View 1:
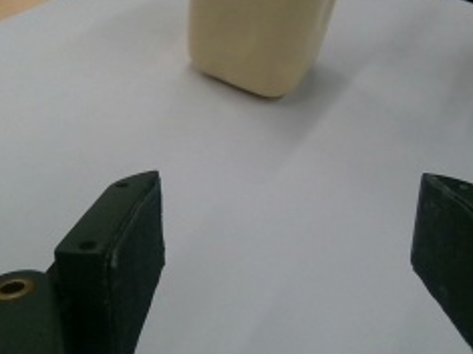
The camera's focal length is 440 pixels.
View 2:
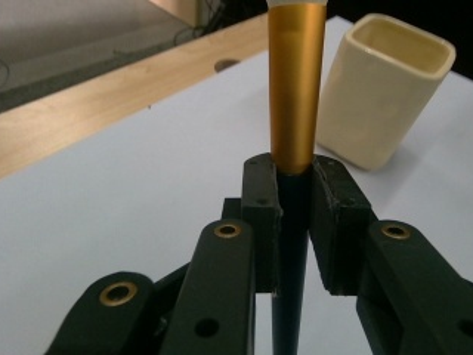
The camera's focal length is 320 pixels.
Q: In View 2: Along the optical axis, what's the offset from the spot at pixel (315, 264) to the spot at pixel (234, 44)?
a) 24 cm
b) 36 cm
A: a
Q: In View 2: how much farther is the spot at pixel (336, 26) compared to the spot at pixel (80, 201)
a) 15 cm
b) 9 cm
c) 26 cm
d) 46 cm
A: c
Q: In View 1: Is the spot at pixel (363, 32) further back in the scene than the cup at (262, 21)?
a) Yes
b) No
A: a
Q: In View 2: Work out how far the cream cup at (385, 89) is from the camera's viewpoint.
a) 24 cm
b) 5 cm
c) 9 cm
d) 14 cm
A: a
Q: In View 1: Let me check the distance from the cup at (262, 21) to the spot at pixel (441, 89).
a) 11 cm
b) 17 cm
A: b
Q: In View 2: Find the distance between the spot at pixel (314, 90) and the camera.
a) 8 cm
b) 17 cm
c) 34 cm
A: a
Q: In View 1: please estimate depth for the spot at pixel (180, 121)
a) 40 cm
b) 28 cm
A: b
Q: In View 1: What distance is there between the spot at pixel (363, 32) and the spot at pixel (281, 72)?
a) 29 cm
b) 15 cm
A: b
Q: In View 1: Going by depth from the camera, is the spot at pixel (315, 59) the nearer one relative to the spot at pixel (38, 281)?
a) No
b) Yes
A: a
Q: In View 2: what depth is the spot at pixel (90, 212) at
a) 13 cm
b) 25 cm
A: b
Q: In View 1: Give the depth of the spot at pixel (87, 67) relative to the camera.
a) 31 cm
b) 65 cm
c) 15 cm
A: a
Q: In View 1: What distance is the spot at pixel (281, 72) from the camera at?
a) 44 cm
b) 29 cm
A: b
